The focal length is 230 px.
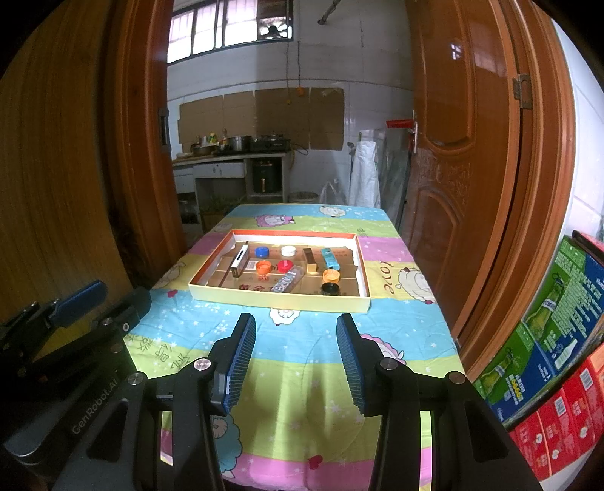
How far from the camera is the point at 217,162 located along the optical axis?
1787 millimetres

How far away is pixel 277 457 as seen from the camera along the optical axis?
0.167 m

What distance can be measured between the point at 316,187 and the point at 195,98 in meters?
1.699

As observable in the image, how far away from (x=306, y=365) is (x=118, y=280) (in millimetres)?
344

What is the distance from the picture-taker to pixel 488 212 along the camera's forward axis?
47.8cm

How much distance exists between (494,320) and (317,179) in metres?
2.094

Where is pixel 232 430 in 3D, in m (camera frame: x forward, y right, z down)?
(0.192, -0.069, 0.181)

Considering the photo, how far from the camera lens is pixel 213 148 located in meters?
1.813

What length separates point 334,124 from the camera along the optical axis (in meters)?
2.007

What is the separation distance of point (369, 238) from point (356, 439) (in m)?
0.484

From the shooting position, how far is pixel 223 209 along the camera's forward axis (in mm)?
2090

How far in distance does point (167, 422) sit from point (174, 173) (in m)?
2.181

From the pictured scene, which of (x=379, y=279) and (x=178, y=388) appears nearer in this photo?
(x=178, y=388)

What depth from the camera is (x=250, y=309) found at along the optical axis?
14.20 inches

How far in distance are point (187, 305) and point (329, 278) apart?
0.827 ft

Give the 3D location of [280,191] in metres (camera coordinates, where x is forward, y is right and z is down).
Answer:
(1.967, -0.150, -0.583)

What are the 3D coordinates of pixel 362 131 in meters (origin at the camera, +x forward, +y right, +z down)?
(2.010, 0.642, -1.267)

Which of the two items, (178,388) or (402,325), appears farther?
(402,325)

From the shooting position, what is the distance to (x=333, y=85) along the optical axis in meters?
1.802

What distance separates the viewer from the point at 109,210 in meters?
0.341

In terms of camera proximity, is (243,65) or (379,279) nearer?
(379,279)

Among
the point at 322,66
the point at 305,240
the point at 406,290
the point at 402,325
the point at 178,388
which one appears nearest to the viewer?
the point at 178,388

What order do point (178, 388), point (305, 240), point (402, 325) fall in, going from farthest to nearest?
point (305, 240) > point (402, 325) > point (178, 388)
